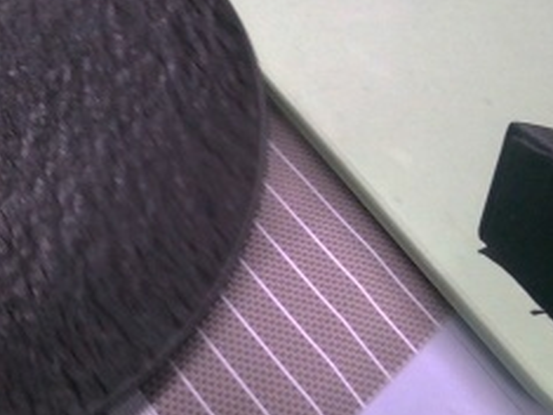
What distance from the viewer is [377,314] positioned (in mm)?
178

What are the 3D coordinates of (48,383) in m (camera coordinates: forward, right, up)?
(0.126, -0.059, -0.045)

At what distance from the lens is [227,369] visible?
15.7 cm

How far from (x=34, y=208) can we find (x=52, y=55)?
5.8 centimetres

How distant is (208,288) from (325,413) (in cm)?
5.6

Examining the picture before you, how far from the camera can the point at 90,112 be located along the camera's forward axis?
0.537ft

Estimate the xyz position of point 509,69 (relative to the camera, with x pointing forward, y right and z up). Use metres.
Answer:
(0.227, 0.096, 0.058)

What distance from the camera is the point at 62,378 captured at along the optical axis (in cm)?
12.7

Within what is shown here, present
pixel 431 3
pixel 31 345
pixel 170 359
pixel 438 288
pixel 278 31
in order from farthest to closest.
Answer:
1. pixel 431 3
2. pixel 278 31
3. pixel 438 288
4. pixel 170 359
5. pixel 31 345

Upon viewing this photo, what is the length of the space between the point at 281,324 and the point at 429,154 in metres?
0.086

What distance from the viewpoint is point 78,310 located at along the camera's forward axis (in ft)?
0.449

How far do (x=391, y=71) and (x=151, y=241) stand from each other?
4.78 inches

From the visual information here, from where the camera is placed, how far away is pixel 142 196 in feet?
0.506

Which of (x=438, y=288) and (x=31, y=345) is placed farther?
(x=438, y=288)

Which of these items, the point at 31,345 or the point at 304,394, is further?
the point at 304,394

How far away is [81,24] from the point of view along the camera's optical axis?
0.568 ft

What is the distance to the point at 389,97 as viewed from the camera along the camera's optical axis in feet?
0.674

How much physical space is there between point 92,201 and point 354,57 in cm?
11.9

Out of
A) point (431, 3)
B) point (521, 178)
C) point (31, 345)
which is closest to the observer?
point (521, 178)

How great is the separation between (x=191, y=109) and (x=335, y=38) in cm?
7.6

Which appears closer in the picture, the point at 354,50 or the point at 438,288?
the point at 438,288

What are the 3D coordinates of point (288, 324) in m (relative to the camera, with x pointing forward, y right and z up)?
(0.168, 0.003, -0.037)

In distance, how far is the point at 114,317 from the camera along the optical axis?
13.7 centimetres
